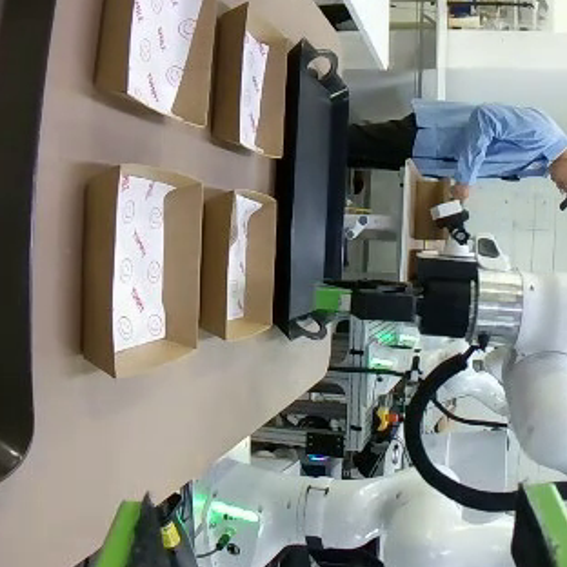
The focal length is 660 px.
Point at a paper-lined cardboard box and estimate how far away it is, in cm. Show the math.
Location: (175, 220)
Edges: (137, 374), (145, 165)
Size in pixels = sqrt((145 - 137)^2 + (374 - 165)^2) = 209 px
Physical size: about 15.9 cm
Depth = focal length * physical size / size in pixels = 660 * 15.9 / 209 = 50.2 cm
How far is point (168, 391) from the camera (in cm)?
56.7
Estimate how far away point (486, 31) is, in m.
4.393
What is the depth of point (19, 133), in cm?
32.0
